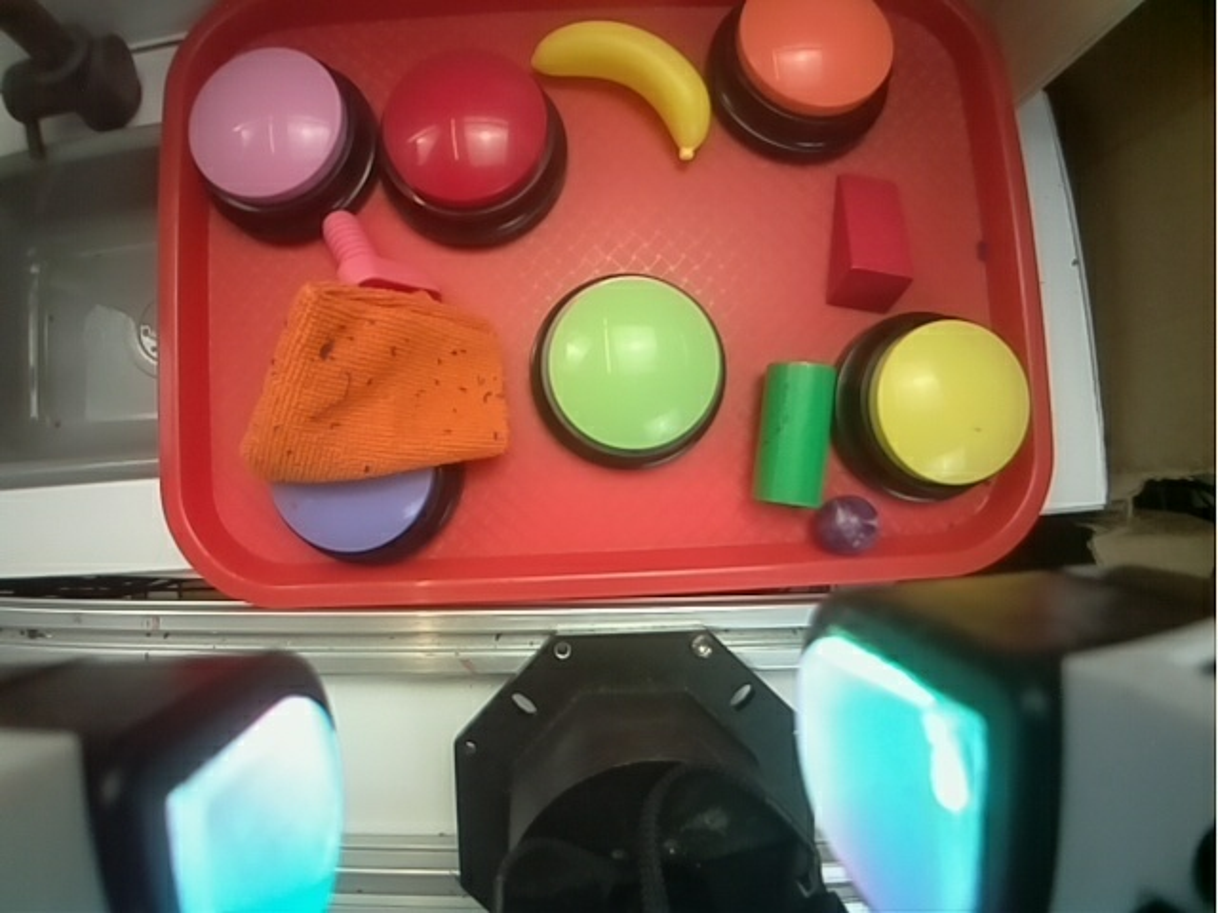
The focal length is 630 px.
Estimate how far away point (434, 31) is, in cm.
29.1
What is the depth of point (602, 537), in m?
0.291
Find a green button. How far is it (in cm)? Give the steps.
Position in the image: (630, 366)
Edge pixels: (606, 464), (653, 277)
Size in the image = √((653 − 606)² + (464 − 277)²) = 193 px
Physical size ≈ 8.3 cm
Depth = focal length × physical size / size in the image = 630 × 8.3 / 193 = 27.1 cm
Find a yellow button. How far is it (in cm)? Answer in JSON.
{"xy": [946, 400], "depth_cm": 25.6}
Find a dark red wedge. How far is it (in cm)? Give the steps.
Position in the image: (872, 242)
Edge pixels: (868, 310), (876, 177)
Size in the image = √((876 − 868)² + (310 − 177)²) = 133 px
Physical size ≈ 6.3 cm
Depth = focal length × physical size / size in the image = 630 × 6.3 / 133 = 29.8 cm
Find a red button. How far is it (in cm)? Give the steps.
Position in the image: (469, 128)
Edge pixels: (379, 133), (549, 133)
Size in the image = 549 − 379 = 170 px
Physical size ≈ 7.3 cm
Depth = focal length × physical size / size in the image = 630 × 7.3 / 170 = 27.1 cm
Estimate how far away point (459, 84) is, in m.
0.257
